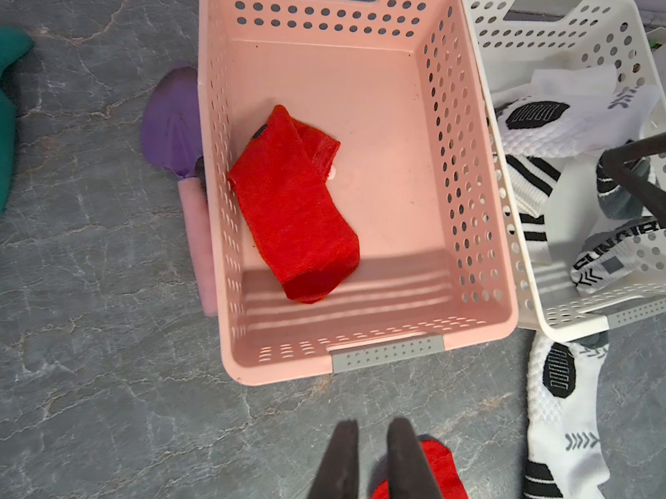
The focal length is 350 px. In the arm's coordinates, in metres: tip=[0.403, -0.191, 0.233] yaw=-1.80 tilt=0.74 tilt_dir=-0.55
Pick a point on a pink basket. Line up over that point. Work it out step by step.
Pink basket: pixel (477, 237)
Going straight down, the gripper lands at: (308, 378)
Error right in the picture ≈ 0.144 m
Error up in the picture ≈ 0.099 m
Picture right, in the arm's axes = (cos(yaw), sin(yaw)) = (cos(-1.80), sin(-1.80)) = (-0.227, -0.974)
Picture up, in the arm's axes = (-sin(yaw), cos(yaw)) = (0.974, -0.227)
Move = error right × picture right + error up × picture up = 0.144 × (-0.227, -0.974) + 0.099 × (0.974, -0.227) = (0.064, -0.163) m
Goal = tip + move = (0.403, -0.191) + (0.064, -0.163) = (0.467, -0.354) m
Length of the move = √(0.064² + (-0.163)²) = 0.175 m
Lined up before moving (within 0.02 m)? 0.175 ≥ 0.02, so no
